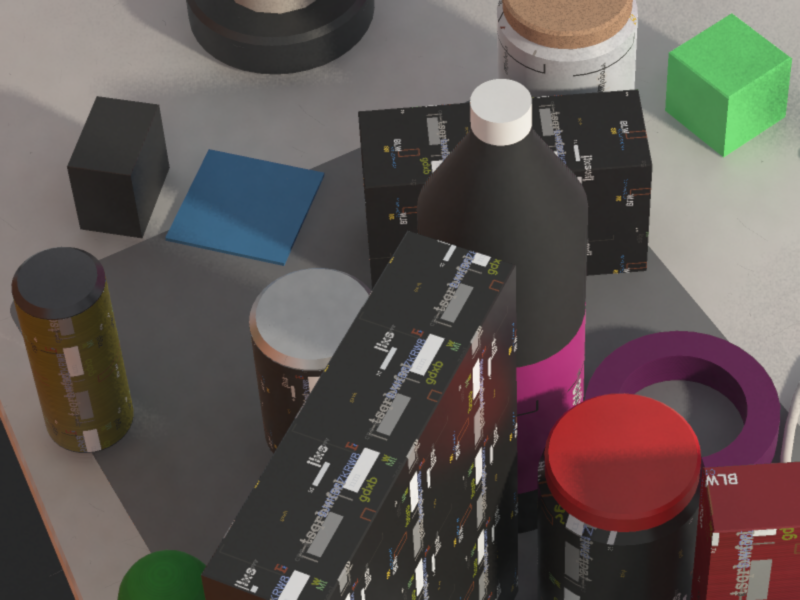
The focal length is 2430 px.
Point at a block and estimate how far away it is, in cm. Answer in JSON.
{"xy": [118, 167], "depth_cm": 151.4}
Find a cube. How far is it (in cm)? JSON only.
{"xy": [727, 84], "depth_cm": 154.4}
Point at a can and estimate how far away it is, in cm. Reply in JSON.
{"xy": [73, 348], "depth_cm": 136.7}
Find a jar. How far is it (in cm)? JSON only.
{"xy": [618, 502], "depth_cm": 123.4}
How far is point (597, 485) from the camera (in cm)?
124.1
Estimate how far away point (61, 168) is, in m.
1.60
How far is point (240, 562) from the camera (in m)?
1.05
